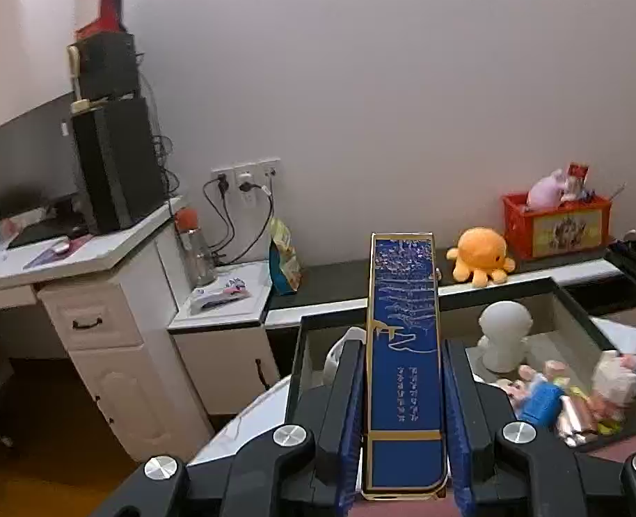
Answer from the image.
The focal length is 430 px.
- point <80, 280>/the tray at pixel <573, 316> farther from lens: point <80, 280>
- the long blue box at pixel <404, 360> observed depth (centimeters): 10.5
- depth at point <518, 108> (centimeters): 123.1
